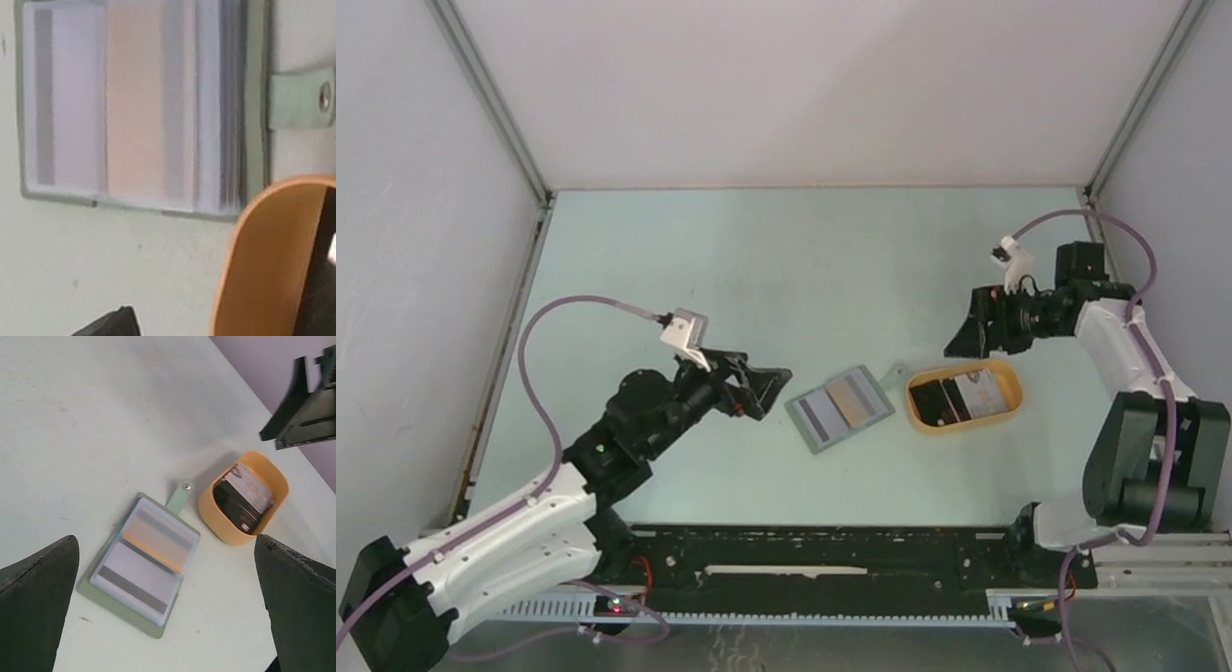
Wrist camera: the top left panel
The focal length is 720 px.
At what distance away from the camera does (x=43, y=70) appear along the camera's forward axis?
377 millimetres

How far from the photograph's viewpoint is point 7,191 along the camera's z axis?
425 millimetres

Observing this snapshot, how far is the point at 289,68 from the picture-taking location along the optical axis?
0.944 ft

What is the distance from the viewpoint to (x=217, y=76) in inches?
11.60

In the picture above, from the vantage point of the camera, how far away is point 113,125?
1.113ft

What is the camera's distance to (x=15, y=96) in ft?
1.36

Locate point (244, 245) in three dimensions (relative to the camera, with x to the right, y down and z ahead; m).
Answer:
(0.028, 0.028, 0.258)

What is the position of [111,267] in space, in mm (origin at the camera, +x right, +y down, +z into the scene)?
(-27, 50, 369)

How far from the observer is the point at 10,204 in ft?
1.39

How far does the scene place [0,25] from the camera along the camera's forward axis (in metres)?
0.42

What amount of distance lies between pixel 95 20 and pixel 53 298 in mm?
151

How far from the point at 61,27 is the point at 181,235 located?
11.6cm

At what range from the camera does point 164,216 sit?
13.41 inches

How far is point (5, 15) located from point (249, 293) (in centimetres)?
22.4

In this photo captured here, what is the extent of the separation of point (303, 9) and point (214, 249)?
11.0 cm

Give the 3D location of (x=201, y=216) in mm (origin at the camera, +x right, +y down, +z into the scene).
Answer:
(15, 21, 321)
